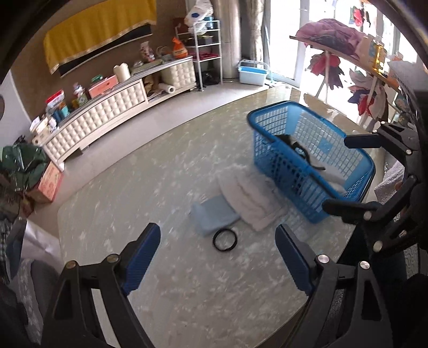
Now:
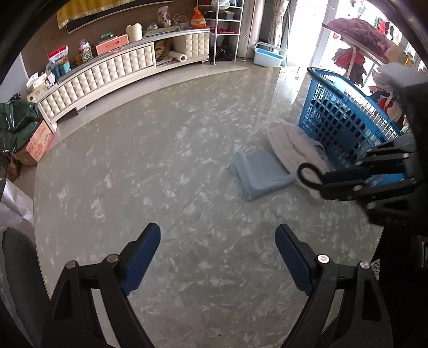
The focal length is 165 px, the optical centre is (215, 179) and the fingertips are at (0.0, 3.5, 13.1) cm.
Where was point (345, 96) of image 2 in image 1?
[276, 141]
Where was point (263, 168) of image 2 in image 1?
[214, 211]
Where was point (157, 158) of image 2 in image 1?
[143, 210]
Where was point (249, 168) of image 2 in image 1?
[202, 214]
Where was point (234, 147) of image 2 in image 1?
[194, 196]
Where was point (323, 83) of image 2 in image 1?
[258, 131]
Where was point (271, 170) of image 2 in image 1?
[220, 212]
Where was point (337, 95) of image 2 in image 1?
[270, 140]
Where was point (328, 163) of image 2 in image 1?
[278, 194]
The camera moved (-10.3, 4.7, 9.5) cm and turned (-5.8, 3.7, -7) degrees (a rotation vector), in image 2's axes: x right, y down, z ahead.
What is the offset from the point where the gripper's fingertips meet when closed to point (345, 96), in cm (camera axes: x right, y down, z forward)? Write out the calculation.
Same point in image 1: (276, 141)
Lens distortion: too large to triangulate
Estimated depth ≈ 16.9 cm
Right of the camera ≈ 20.1 cm
Down from the camera ≈ -12.8 cm
Offset = (right, down, depth) - fingertips = (20.1, -12.8, 16.9) - (0.0, 3.5, 13.1) = (20.1, -16.3, 3.8) cm
Would closing now pinch that exact spot? no
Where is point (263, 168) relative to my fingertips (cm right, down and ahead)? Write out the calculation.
Same point in image 1: (214, 211)
Lens distortion: small
With the camera's turn undone = (214, 211) rotated by (5.8, -3.7, 7) degrees = (201, 193)
Shift in x = 201 - 263 = -62 px
Pixels from centre = 201 - 215 = -14 px
Depth = (focal length * move right - pixels from centre * move ahead) / shift = (165 * (-10.3) - (-14) * 9.5) / (-62) = (-1699.5 - (-133)) / (-62) = -1566.5 / (-62) = 25.3 cm
Right of the camera ≈ 7.6 cm
Down from the camera ≈ -1.7 cm
Offset = (right, down, depth) - fingertips = (7.6, -1.7, 25.3) - (0.0, 3.5, 13.1) = (7.6, -5.2, 12.2) cm
Would closing now pinch that exact spot? no
